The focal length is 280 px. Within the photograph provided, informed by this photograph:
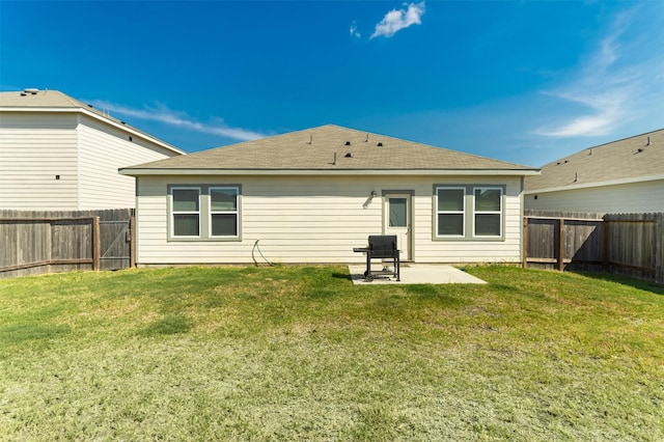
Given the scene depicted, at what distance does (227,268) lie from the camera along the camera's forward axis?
850 cm

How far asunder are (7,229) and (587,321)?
1264 centimetres

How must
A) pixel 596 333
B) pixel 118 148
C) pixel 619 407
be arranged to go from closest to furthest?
pixel 619 407
pixel 596 333
pixel 118 148

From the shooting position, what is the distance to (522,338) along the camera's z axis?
3590 mm

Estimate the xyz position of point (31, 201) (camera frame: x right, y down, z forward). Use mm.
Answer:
(-11680, -746, 10914)

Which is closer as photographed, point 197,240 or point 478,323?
point 478,323

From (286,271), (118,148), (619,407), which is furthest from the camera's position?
(118,148)

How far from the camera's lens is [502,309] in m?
4.72

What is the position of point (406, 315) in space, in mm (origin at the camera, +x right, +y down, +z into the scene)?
(1159, 1484, 4387)

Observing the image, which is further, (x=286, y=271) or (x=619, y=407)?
(x=286, y=271)

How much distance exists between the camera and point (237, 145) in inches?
409

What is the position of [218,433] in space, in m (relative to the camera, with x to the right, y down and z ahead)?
(-0.80, 1.50, 1.99)

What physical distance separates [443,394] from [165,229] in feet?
28.9

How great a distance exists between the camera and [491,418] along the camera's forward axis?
84.0 inches

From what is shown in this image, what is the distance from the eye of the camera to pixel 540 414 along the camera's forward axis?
218 cm

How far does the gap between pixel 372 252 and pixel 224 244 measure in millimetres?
4739

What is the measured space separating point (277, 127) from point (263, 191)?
14504 mm

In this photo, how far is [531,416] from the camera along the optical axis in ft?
7.08

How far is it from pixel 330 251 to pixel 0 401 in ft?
23.2

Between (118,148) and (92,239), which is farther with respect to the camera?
(118,148)

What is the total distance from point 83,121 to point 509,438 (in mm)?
15584

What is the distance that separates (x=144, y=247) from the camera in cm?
866

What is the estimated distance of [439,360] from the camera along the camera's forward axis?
3010 mm
